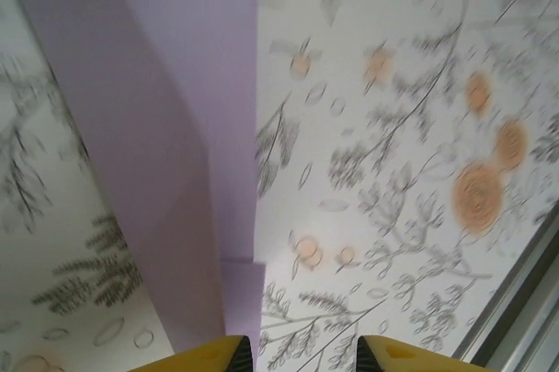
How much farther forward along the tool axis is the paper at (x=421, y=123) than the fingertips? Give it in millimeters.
109
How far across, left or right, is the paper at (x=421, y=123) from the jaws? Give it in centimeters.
right 6
